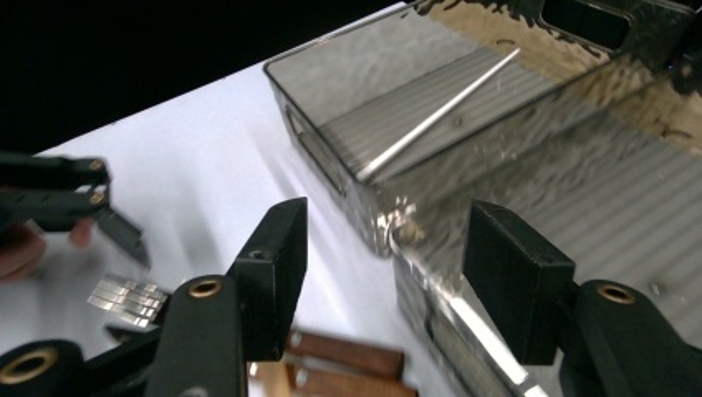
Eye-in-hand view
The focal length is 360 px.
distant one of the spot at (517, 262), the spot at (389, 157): The spot at (389, 157)
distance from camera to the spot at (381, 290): 226 millimetres
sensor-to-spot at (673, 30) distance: 235 millimetres
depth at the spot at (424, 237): 178 millimetres
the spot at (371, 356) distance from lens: 191 millimetres
